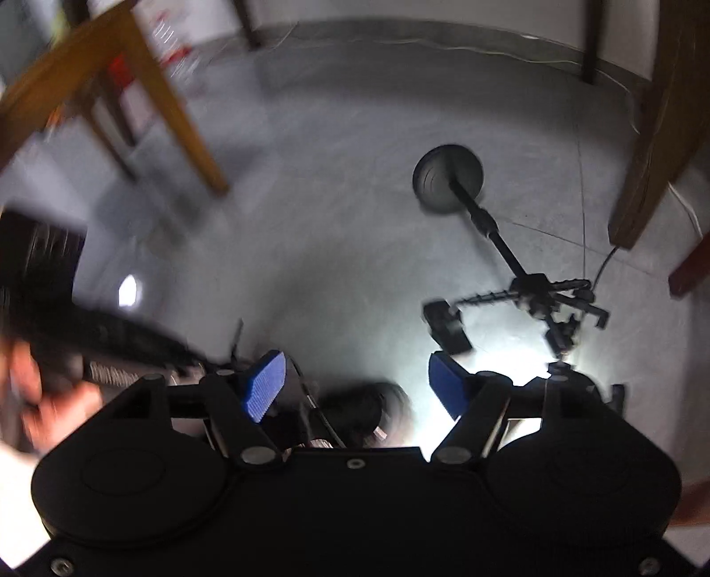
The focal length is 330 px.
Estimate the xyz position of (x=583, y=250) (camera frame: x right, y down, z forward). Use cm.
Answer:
(34.1, -4.7, 41.4)

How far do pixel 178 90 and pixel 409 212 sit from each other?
1154 mm

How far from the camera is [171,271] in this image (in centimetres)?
51.2

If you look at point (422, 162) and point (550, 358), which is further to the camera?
point (422, 162)

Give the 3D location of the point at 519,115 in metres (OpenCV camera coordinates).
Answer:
(0.361, -0.369, 0.605)

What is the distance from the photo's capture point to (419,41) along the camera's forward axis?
894 mm

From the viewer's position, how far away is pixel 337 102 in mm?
711

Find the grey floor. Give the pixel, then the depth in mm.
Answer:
[333, 222], 507 mm

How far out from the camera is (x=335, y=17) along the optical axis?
0.921 metres

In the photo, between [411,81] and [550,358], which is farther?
[411,81]

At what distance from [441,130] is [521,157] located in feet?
0.549

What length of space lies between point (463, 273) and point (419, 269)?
6.1cm

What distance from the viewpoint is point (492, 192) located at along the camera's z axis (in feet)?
1.622

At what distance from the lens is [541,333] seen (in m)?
0.367

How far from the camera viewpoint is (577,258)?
0.410m

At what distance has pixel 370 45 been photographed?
0.920 m

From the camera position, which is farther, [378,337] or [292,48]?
[292,48]

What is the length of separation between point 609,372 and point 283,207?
1.817ft
